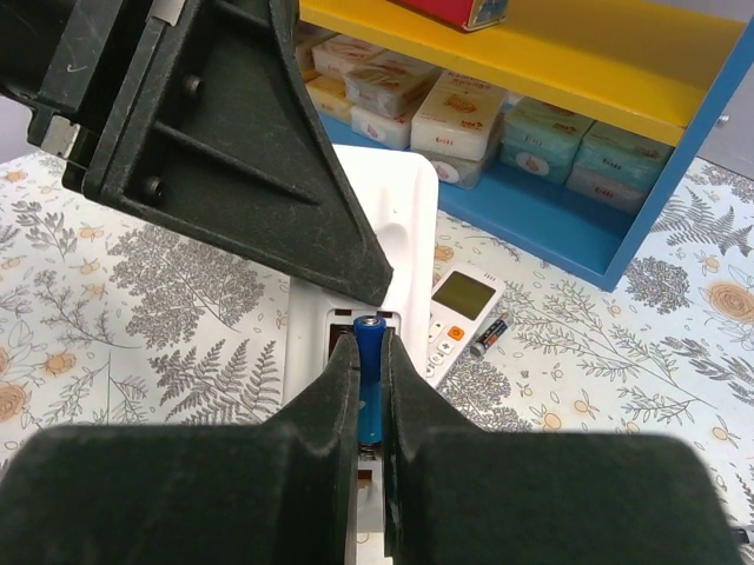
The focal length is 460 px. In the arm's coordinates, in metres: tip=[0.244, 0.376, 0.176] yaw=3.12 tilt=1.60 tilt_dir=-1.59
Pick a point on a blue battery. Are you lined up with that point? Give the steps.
Blue battery: pixel (368, 326)
Going straight down, the gripper lands at: (373, 347)
Gap right in the image ≈ -0.001 m
Gap up in the image ≈ -0.001 m
Image right, in the arm's axes = (cos(yaw), sin(yaw)) = (cos(3.12), sin(3.12)) = (-1.000, 0.022)
Image up, in the arm's axes = (-sin(yaw), cos(yaw)) = (-0.022, -1.000)
Move = gap right × image right + gap up × image up = -0.001 × (-1.000, 0.022) + (-0.001) × (-0.022, -1.000) = (0.001, 0.001) m
Goal = tip + move = (0.244, 0.376) + (0.001, 0.001) = (0.245, 0.377) m
Distance to move = √(0.001² + 0.001²) = 0.001 m
Lined up (within 0.02 m)? 0.001 < 0.02, so yes
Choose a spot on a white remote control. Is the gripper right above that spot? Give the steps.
White remote control: pixel (467, 293)
Going straight down, the gripper lands at: (373, 347)
Gap right in the image ≈ 0.068 m
Gap up in the image ≈ 0.141 m
Image right, in the arm's axes = (cos(yaw), sin(yaw)) = (cos(3.12), sin(3.12)) = (-1.000, 0.022)
Image up, in the arm's axes = (-sin(yaw), cos(yaw)) = (-0.022, -1.000)
Move = gap right × image right + gap up × image up = 0.068 × (-1.000, 0.022) + 0.141 × (-0.022, -1.000) = (-0.071, -0.140) m
Goal = tip + move = (0.244, 0.376) + (-0.071, -0.140) = (0.173, 0.236) m
Distance to move = √((-0.071)² + (-0.140)²) = 0.157 m
Lined up (within 0.02 m)? 0.157 ≥ 0.02, so no
